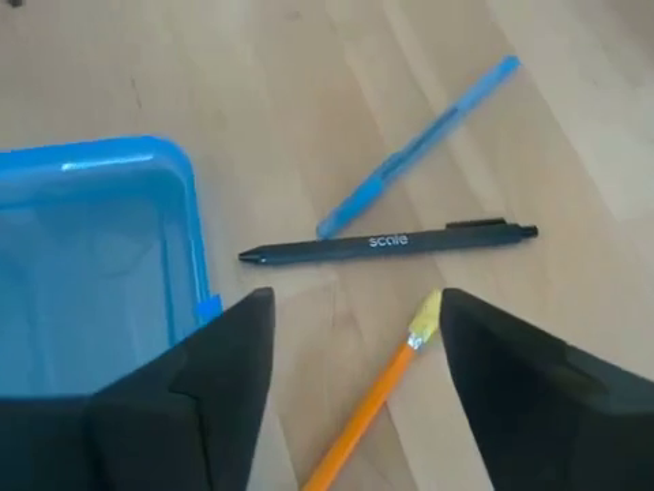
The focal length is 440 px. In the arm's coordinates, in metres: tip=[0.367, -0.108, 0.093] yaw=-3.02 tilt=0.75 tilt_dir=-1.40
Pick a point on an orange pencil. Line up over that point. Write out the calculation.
Orange pencil: at (369, 396)
Where the gripper would land: (350, 371)
Gap right in the image ≈ 0.009 m
Gap up in the image ≈ -0.011 m
Image right, in the arm's axes = (cos(yaw), sin(yaw)) = (cos(-3.02), sin(-3.02)) = (-0.993, -0.121)
Image up, in the arm's axes = (-sin(yaw), cos(yaw)) = (0.121, -0.993)
Move = gap right × image right + gap up × image up = 0.009 × (-0.993, -0.121) + (-0.011) × (0.121, -0.993) = (-0.010, 0.010) m
Goal = tip + move = (0.367, -0.108) + (-0.010, 0.010) = (0.357, -0.098) m
Length of the move = √((-0.010)² + 0.010²) = 0.014 m
Lined up to begin with (within 0.02 m)? 0.014 < 0.02, so yes
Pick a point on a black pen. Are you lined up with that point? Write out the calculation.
Black pen: at (390, 243)
Where the gripper would land: (350, 371)
Gap right in the image ≈ 0.021 m
Gap up in the image ≈ 0.059 m
Image right, in the arm's axes = (cos(yaw), sin(yaw)) = (cos(-3.02), sin(-3.02)) = (-0.993, -0.121)
Image up, in the arm's axes = (-sin(yaw), cos(yaw)) = (0.121, -0.993)
Move = gap right × image right + gap up × image up = 0.021 × (-0.993, -0.121) + 0.059 × (0.121, -0.993) = (-0.014, -0.061) m
Goal = tip + move = (0.367, -0.108) + (-0.014, -0.061) = (0.353, -0.169) m
Length of the move = √((-0.014)² + (-0.061)²) = 0.063 m
Lined up (within 0.02 m)? 0.063 ≥ 0.02, so no
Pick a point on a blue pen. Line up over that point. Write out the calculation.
Blue pen: at (427, 138)
Where the gripper would land: (350, 371)
Gap right in the image ≈ 0.045 m
Gap up in the image ≈ 0.123 m
Image right, in the arm's axes = (cos(yaw), sin(yaw)) = (cos(-3.02), sin(-3.02)) = (-0.993, -0.121)
Image up, in the arm's axes = (-sin(yaw), cos(yaw)) = (0.121, -0.993)
Move = gap right × image right + gap up × image up = 0.045 × (-0.993, -0.121) + 0.123 × (0.121, -0.993) = (-0.030, -0.128) m
Goal = tip + move = (0.367, -0.108) + (-0.030, -0.128) = (0.337, -0.236) m
Length of the move = √((-0.030)² + (-0.128)²) = 0.131 m
Lined up to begin with (within 0.02 m)? 0.131 ≥ 0.02, so no
